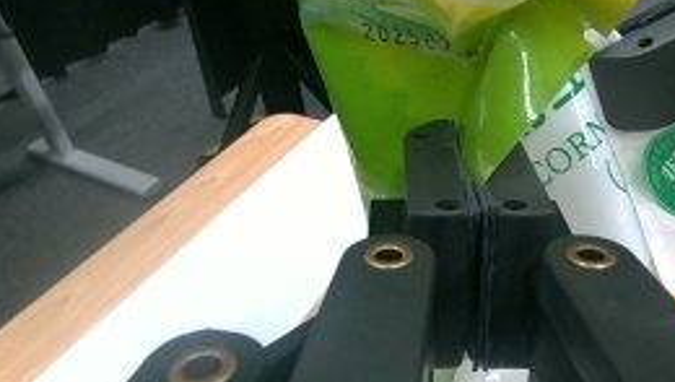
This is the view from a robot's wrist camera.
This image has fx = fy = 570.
the spot at (105,167) observed depth ... 5ft
farther target (the spot at (458,284), the spot at (201,42)) ... the spot at (201,42)
lens-to-spot at (175,146) distance ... 6ft
the spot at (201,42) / the spot at (385,191) distance ... 4ft
real distance the spot at (390,372) to the spot at (175,146) ... 6ft
